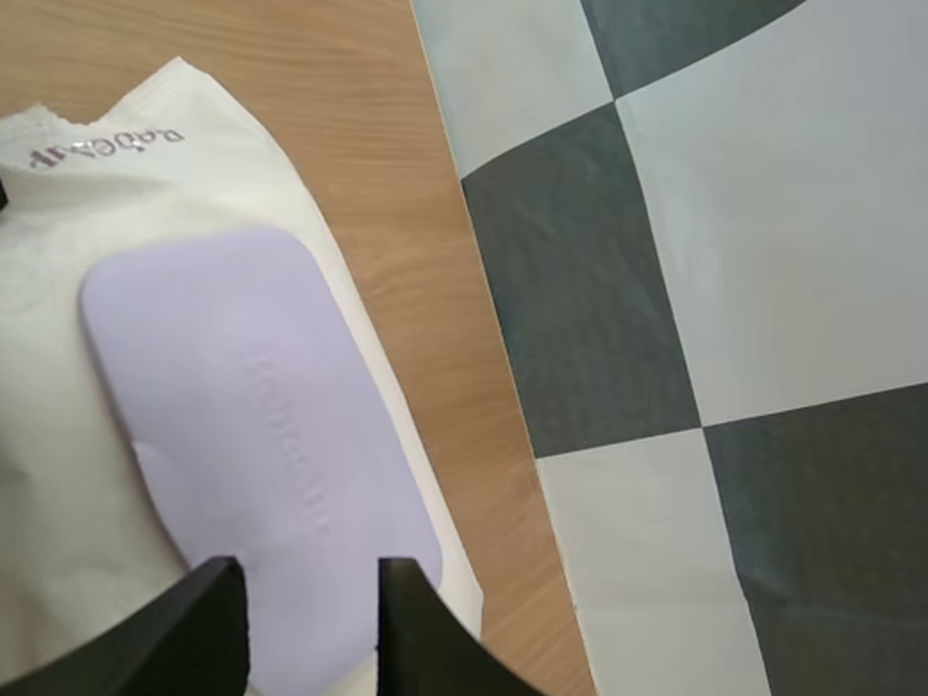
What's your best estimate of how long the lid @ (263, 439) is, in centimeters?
roughly 11.1 cm
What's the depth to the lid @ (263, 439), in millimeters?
roughly 164 mm
